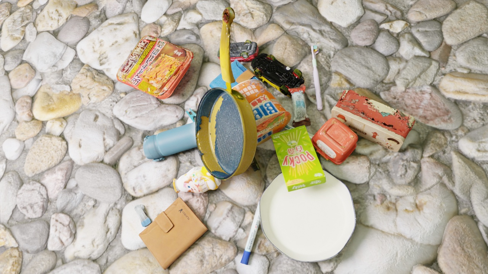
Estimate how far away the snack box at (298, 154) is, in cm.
78.8
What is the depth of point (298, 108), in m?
0.851
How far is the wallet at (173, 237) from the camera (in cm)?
81.0
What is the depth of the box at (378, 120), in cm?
79.6
